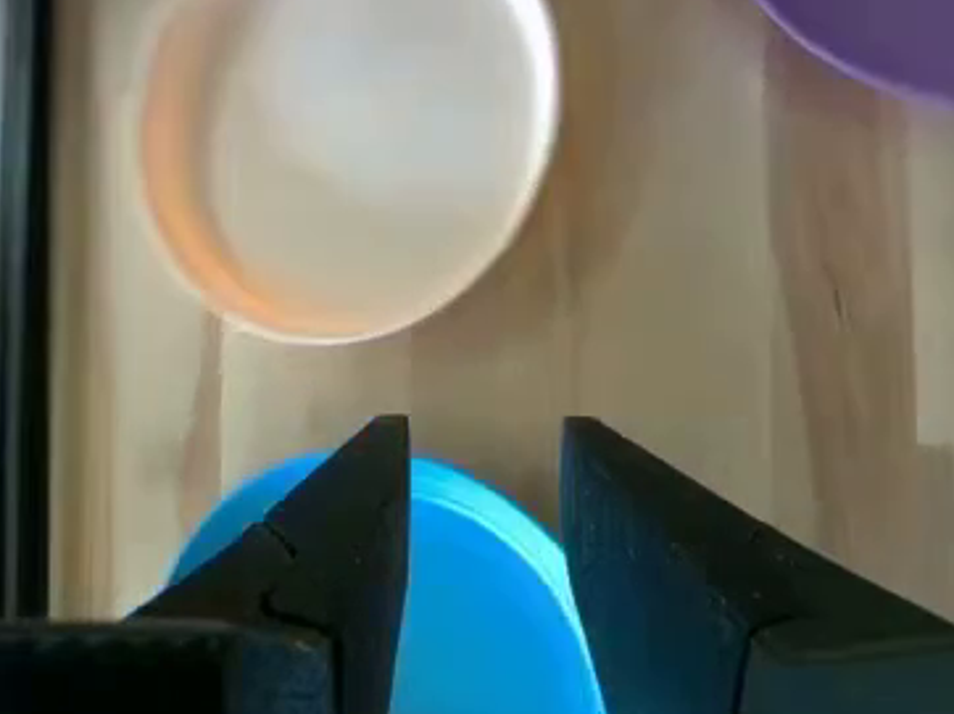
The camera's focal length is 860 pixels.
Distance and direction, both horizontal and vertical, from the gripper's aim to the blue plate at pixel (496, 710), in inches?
right by 0.8 inches, then down by 7.6 inches
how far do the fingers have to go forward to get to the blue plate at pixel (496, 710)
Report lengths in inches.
5.9 inches
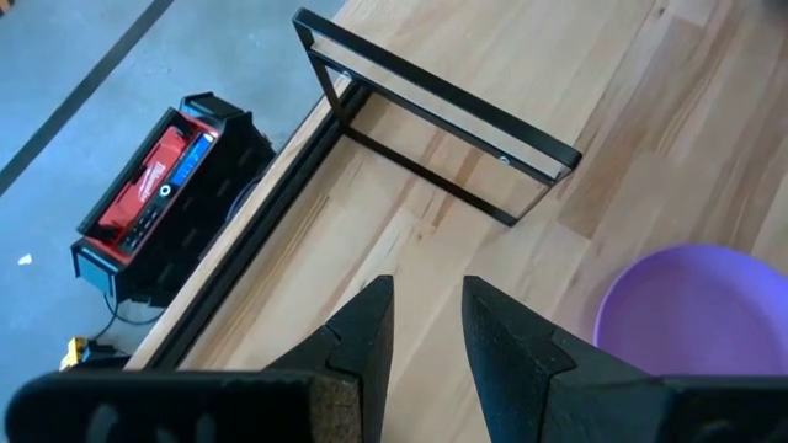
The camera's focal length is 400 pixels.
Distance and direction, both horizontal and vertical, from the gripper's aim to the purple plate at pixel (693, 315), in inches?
right by 10.4 inches, then down by 5.8 inches
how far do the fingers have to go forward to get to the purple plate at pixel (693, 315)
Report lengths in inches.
8.6 inches
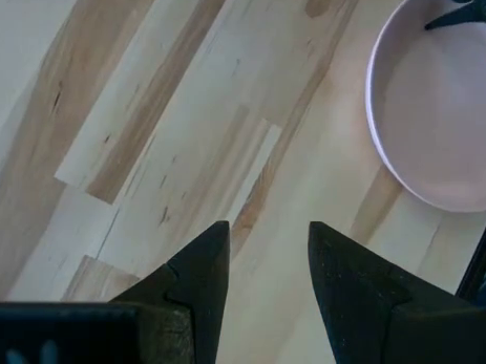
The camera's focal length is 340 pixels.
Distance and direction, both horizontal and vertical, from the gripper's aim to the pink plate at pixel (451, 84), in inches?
right by 7.2 inches, then up by 1.2 inches
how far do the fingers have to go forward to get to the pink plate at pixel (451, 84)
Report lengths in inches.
8.8 inches
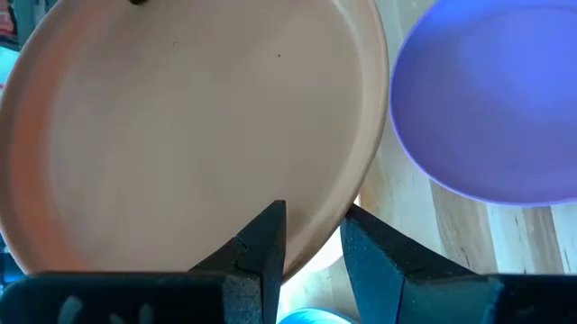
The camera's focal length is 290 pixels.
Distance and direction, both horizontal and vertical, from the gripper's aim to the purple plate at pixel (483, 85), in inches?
right by 6.5 inches, then up by 1.3 inches
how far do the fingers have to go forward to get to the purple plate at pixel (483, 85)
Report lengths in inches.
6.9 inches
